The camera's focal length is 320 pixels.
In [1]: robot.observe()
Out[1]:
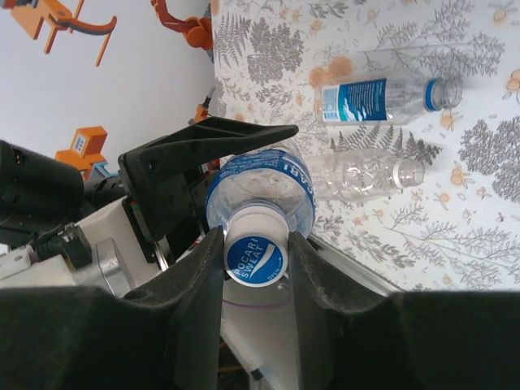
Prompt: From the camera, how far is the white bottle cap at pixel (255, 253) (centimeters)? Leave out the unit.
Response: 13.7

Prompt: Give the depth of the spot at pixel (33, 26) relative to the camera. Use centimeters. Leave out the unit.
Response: 55.5

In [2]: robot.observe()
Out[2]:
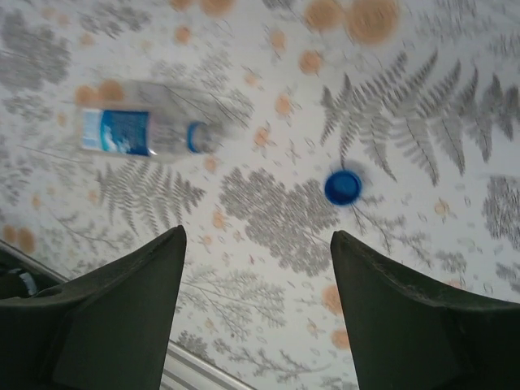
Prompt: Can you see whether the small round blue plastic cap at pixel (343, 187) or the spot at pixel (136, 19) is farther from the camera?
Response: spot at pixel (136, 19)

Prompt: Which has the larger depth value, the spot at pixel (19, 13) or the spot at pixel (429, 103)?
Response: spot at pixel (19, 13)

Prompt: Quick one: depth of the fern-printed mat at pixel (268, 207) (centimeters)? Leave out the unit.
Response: 30.8

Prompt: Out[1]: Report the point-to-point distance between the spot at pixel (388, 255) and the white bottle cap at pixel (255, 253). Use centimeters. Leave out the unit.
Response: 33.3

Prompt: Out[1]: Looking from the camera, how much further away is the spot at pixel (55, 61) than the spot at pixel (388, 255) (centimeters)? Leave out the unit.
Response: 17.0

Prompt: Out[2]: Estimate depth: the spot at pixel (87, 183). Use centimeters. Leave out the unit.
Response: 40.3

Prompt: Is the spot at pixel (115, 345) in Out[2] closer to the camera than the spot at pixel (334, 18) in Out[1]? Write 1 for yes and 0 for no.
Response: 1

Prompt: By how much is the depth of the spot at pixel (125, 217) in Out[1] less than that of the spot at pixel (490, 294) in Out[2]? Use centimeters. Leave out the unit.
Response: 3.8

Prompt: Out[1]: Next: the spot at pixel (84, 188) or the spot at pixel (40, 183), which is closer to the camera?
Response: spot at pixel (40, 183)

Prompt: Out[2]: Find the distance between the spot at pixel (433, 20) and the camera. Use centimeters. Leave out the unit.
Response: 23.6

